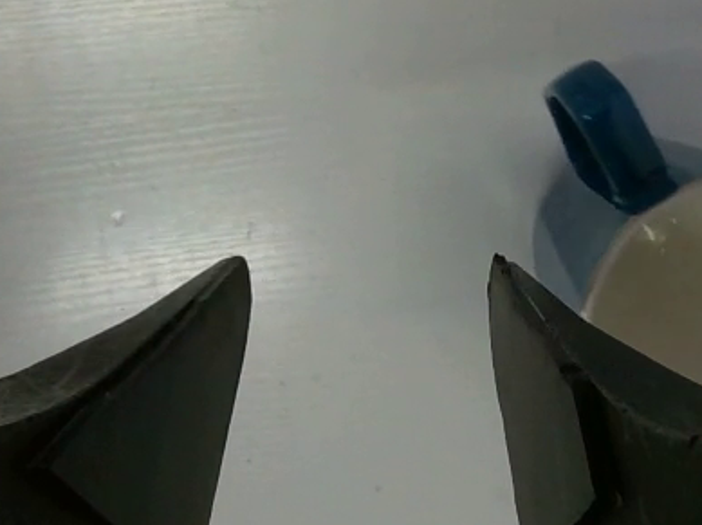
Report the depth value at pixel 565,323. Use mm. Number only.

105

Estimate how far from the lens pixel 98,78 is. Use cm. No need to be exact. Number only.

28

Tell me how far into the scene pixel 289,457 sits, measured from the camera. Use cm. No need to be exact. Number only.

33

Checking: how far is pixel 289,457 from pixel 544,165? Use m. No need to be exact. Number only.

0.17

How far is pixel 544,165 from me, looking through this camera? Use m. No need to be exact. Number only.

0.28

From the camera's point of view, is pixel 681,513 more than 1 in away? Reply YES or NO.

YES

